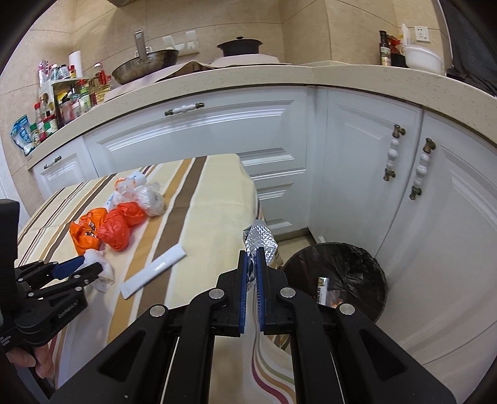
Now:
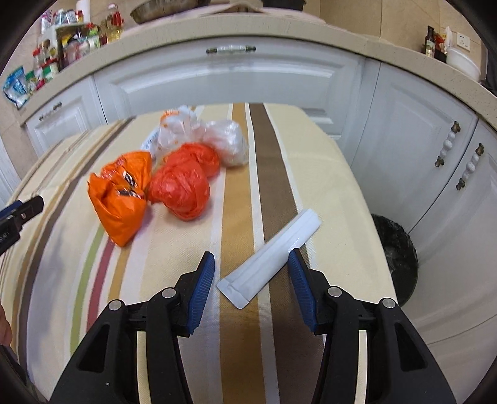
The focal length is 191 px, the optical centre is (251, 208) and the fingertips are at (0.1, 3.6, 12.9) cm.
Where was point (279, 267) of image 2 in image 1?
[150, 279]
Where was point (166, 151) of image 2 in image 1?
[113, 208]
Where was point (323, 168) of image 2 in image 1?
[217, 211]
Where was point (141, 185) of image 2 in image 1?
[98, 229]
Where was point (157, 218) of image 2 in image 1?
[106, 249]
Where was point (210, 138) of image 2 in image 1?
[135, 199]
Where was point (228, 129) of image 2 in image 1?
[142, 192]
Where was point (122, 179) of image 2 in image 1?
[88, 225]
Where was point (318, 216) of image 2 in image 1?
[184, 249]
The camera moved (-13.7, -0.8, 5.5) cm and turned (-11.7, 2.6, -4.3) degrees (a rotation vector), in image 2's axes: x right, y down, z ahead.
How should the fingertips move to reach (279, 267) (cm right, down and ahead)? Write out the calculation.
In image 1: (150, 279)
Lens distortion: too large to triangulate
Estimated depth ≈ 12.1 cm
Right of the camera ≈ 1.9 cm
Down from the camera ≈ 3.9 cm
From the fingertips = (right, down, depth) - fingertips = (1.9, 3.9, 12.1) - (0.1, 3.6, 12.9) = (1.8, 0.3, -0.8) cm
Between the fingers? yes
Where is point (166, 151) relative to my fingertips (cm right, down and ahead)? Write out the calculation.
In image 1: (113, 208)
Lens distortion: too large to triangulate
Estimated depth ≈ 18.7 cm
Right of the camera ≈ -9.2 cm
Down from the camera ≈ -6.2 cm
From the fingertips = (right, down, depth) - fingertips = (-9.2, -6.2, 18.7) - (0.1, 3.6, 12.9) = (-9.3, -9.8, 5.8) cm
Between the fingers? no
